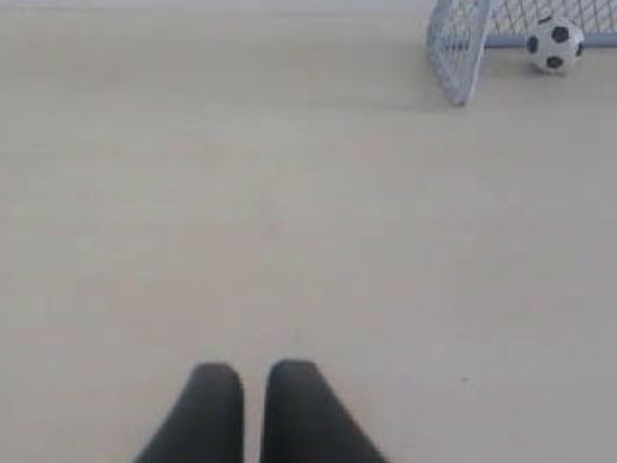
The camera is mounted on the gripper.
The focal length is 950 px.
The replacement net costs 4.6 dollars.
> Let me know how far beyond the surface at <18, 307> the surface at <440, 112> sits along the viewing direction. A rough figure will do. Don't use digits.
seventeen centimetres
> Please identify which of the surface at <170, 230> and the surface at <467, 78> is nearest the camera.
the surface at <170, 230>
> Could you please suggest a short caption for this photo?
Gripper facing a tabletop toy scene
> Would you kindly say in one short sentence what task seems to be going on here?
A robot seems to be playing with a small ball and a goal on a table.
> what depth is the ball at <556, 45> at
A rough figure will do. Don't use digits.
sixty-two centimetres
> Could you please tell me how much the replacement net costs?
The replacement net costs 4.6 dollars.
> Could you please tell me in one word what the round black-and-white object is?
Ball
